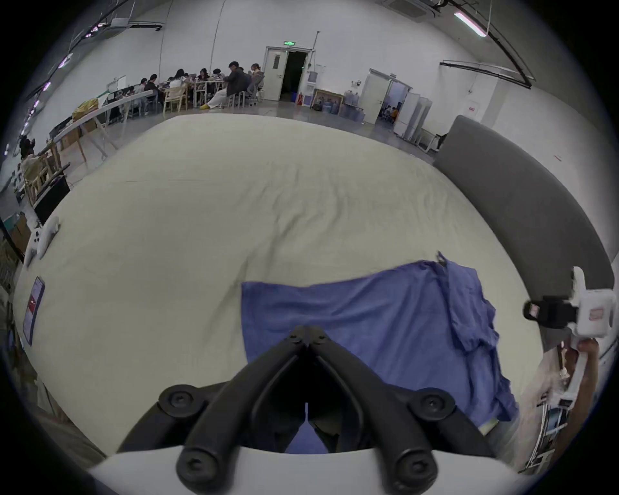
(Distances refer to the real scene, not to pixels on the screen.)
Q1. What is the distance between pixel x=225, y=266 and pixel x=403, y=216, measured point to point?
A1. About 45.1 cm apart.

Q2. For the log: distance between pixel x=363, y=319 and pixel x=378, y=134?
A2. Roughly 573.2 cm in a straight line.

Q3. Can you tell how far pixel x=225, y=266 is from the camera?
A3. Roughly 25.1 cm.

Q4. Which one's nearer, pixel x=363, y=319 or pixel x=236, y=157?
A4. The closer one is pixel x=363, y=319.

